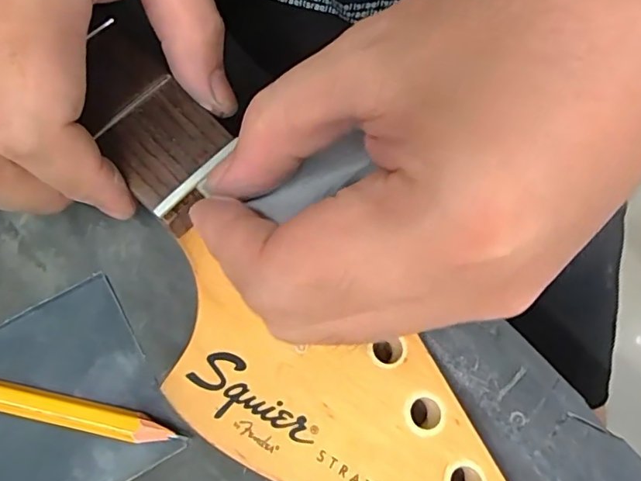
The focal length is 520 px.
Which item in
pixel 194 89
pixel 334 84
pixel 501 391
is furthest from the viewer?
pixel 501 391

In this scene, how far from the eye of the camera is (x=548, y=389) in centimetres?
20.6

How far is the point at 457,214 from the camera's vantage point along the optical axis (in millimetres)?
106

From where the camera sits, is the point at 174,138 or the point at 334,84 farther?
the point at 174,138

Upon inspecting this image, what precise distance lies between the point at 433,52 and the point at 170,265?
0.12m

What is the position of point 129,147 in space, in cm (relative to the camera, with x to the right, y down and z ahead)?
(-6.9, -3.4, 17.7)

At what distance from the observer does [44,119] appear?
13.8cm

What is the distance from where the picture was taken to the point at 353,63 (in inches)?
5.27

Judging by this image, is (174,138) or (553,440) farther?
(553,440)

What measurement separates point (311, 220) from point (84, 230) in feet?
0.38

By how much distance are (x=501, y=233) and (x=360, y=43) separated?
6.2 cm

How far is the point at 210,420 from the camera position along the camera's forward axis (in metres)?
0.17

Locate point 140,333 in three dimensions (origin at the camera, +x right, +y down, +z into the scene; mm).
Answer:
(-68, 35, 187)

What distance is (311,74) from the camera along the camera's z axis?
14.2 centimetres

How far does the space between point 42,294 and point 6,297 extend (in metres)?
0.01

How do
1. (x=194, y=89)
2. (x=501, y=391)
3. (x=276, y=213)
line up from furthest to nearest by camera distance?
(x=501, y=391), (x=194, y=89), (x=276, y=213)

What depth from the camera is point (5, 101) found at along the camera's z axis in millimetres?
133

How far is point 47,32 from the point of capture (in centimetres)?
13.7

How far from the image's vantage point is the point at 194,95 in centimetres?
18.1

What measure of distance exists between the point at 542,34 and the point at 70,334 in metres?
0.17

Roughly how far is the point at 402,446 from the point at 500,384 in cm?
5.0

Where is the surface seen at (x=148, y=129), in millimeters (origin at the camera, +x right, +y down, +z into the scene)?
(-63, -40, 179)

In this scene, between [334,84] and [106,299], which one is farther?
[106,299]
